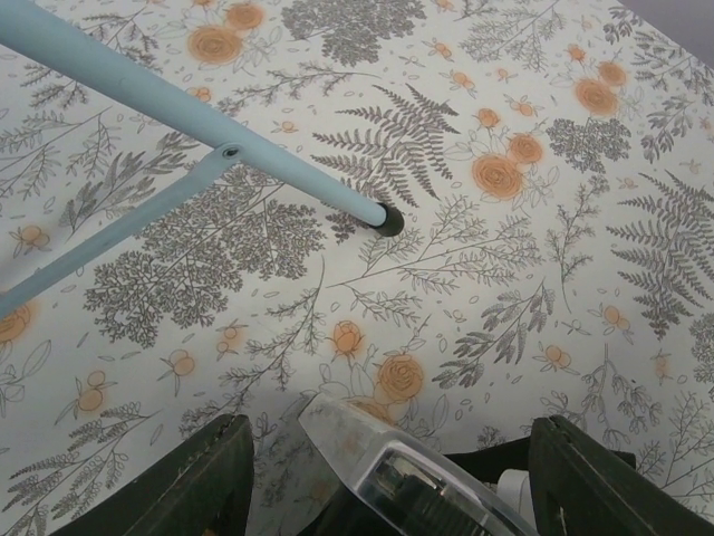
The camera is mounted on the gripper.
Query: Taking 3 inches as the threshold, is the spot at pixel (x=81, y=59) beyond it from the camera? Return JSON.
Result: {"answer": true}
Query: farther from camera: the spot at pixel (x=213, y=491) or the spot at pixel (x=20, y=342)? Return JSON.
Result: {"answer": "spot at pixel (x=20, y=342)"}
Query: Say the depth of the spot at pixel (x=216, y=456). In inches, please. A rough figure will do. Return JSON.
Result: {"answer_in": 3}
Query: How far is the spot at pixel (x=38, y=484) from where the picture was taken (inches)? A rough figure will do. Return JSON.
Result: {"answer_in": 9}
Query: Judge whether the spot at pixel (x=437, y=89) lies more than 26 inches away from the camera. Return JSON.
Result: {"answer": false}
